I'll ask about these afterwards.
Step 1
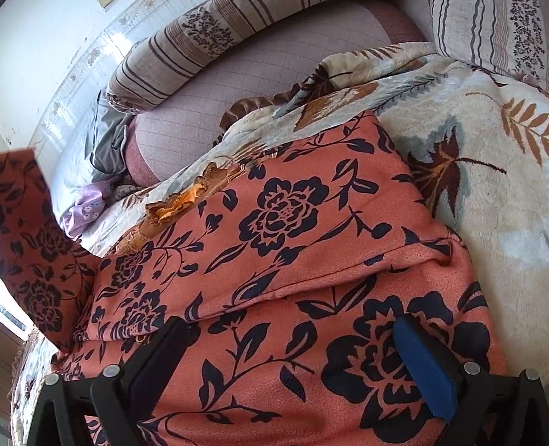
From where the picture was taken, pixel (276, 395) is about 9cm away.
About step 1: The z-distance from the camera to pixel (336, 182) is 17cm.
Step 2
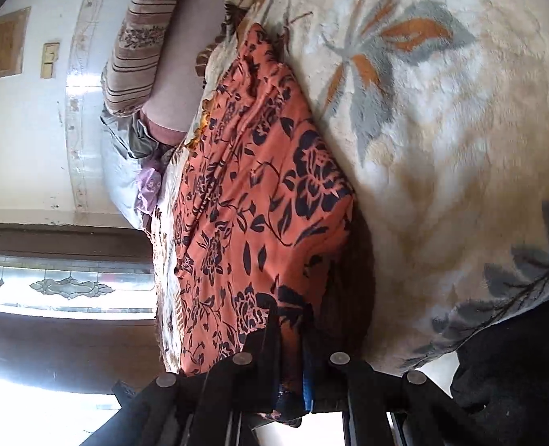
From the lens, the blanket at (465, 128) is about 9cm away.
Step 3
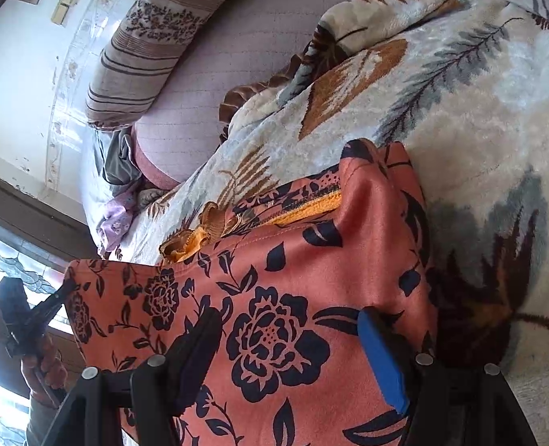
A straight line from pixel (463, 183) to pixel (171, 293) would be 27cm long.
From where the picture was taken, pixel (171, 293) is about 24cm away.
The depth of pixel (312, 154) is 22cm.
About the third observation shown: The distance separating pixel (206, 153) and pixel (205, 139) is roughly 3cm.
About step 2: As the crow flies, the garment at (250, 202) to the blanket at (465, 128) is 20cm.
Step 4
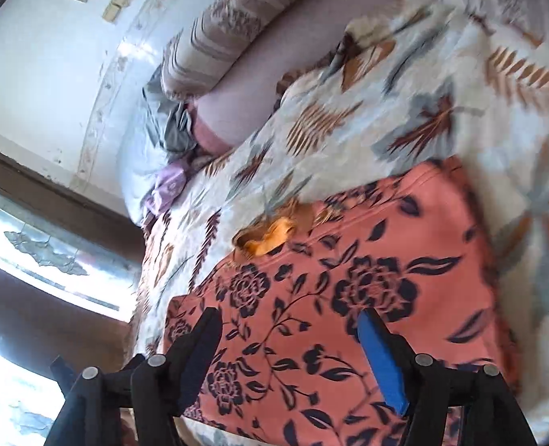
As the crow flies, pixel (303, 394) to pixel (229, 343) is 13cm.
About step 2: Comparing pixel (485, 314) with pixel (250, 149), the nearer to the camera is pixel (485, 314).
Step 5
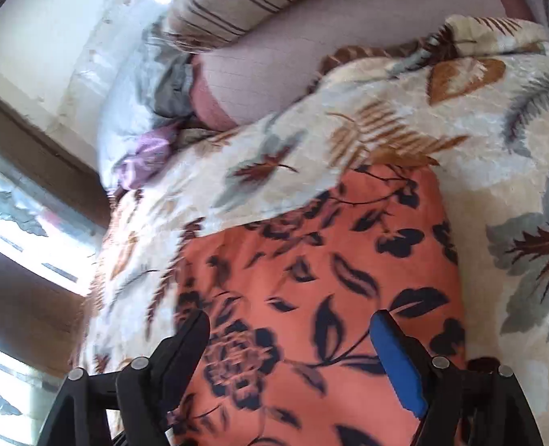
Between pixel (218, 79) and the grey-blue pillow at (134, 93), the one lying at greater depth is the grey-blue pillow at (134, 93).
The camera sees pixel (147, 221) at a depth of 53cm.
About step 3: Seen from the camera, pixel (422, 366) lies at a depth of 6cm.
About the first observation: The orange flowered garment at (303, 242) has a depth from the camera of 15cm.
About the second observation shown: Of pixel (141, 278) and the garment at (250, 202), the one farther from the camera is pixel (141, 278).
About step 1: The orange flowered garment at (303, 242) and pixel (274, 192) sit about 6cm from each other.
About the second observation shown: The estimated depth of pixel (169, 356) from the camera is 66cm.
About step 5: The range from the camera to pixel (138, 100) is 51cm.
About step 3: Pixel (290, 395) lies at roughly 11cm from the camera.
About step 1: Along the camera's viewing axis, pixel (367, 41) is 37cm out.
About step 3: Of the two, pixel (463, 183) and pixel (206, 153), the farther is pixel (206, 153).
